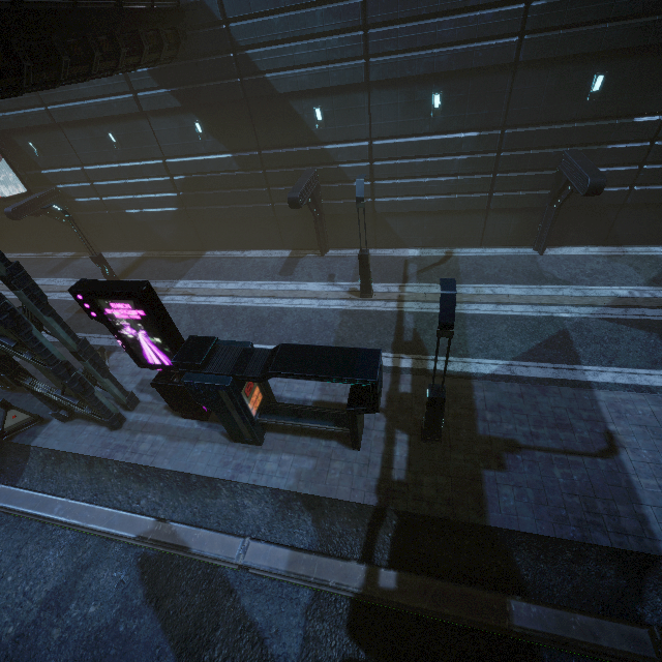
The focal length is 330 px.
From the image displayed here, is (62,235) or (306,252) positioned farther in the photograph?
(62,235)

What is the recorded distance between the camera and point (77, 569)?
1045 cm

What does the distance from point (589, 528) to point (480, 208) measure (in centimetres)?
1450

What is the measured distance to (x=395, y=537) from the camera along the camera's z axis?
9.62 m

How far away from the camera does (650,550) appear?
8.10 meters

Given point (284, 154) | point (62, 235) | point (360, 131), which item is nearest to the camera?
point (360, 131)

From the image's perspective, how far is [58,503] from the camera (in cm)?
1137

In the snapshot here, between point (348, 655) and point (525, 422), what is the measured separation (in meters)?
8.29

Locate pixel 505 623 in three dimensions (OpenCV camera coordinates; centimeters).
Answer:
(409, 685, 776)

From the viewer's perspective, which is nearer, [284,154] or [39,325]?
[39,325]

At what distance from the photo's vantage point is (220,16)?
14.2 metres

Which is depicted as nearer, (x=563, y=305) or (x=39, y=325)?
(x=39, y=325)

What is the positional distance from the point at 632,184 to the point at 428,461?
53.5ft

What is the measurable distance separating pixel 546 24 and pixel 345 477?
1784 centimetres

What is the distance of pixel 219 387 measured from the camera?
9414 millimetres

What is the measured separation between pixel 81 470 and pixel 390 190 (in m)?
18.6

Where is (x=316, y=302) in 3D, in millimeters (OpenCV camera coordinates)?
(-778, -1476, 17172)

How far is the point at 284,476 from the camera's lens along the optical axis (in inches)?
420

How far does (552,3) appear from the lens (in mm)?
11969

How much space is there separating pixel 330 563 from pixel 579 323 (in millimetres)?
13209

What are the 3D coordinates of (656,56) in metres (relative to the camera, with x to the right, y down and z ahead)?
(12.26, -10.35, 12.48)

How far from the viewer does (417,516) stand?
9.45 metres

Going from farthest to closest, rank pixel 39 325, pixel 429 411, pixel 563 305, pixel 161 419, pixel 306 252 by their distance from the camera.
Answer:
pixel 306 252
pixel 563 305
pixel 161 419
pixel 39 325
pixel 429 411
